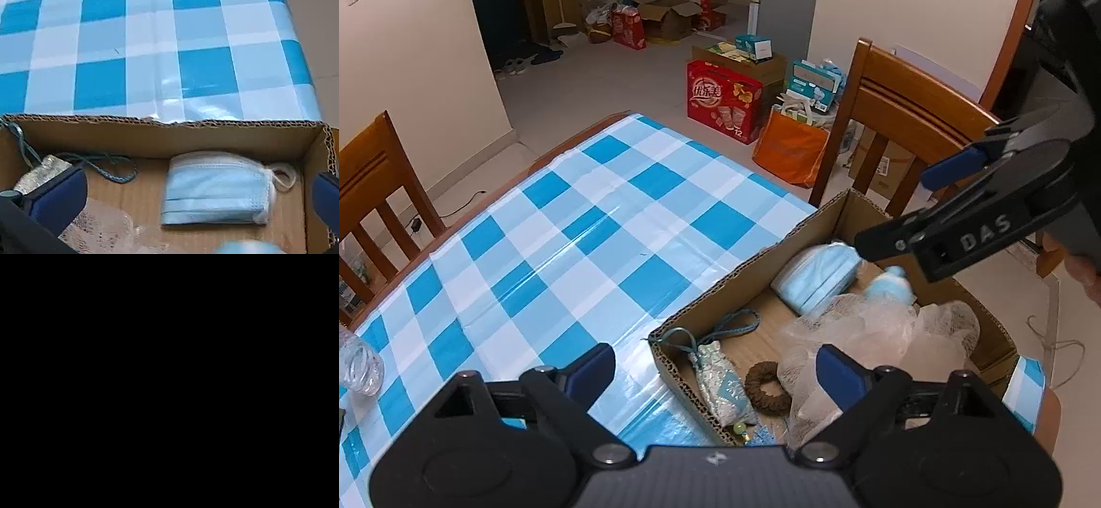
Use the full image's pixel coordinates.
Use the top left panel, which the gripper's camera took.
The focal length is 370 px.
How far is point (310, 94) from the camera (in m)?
0.348
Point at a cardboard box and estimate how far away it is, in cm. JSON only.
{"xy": [164, 128], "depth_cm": 25.3}
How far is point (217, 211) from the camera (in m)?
0.253
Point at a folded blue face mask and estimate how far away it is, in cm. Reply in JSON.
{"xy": [216, 195], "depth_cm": 25.6}
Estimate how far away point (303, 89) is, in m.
0.351
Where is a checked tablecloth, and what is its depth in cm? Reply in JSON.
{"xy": [125, 27], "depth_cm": 39.2}
